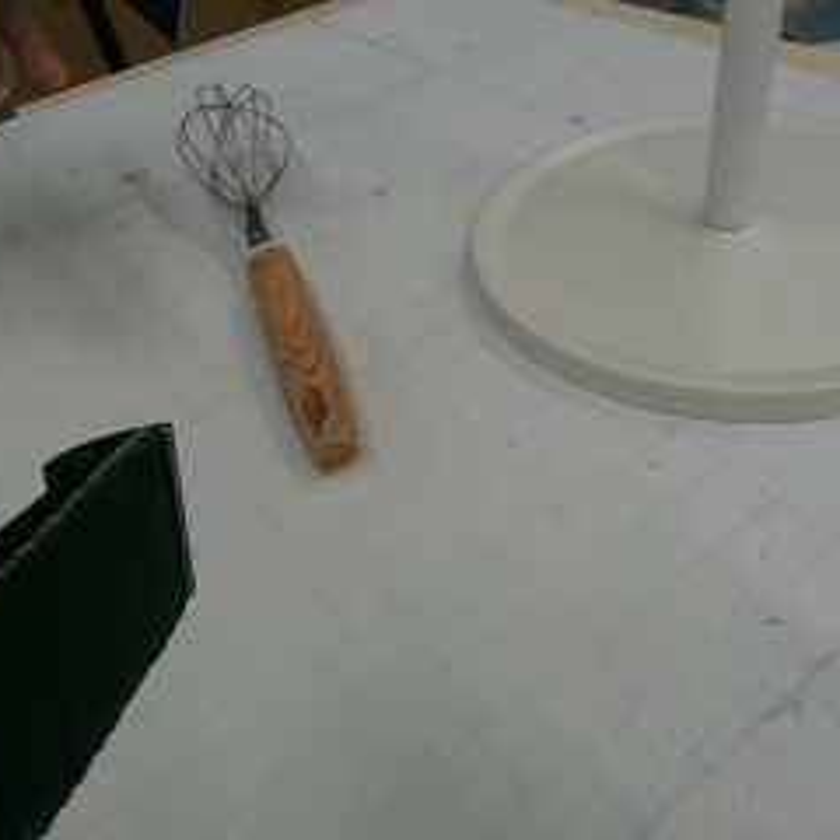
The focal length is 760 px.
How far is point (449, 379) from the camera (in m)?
0.272
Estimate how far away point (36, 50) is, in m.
0.312
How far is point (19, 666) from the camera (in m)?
0.063
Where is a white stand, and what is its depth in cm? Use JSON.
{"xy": [792, 288], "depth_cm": 26.7}
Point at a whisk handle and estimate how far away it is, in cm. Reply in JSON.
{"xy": [302, 358], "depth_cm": 26.3}
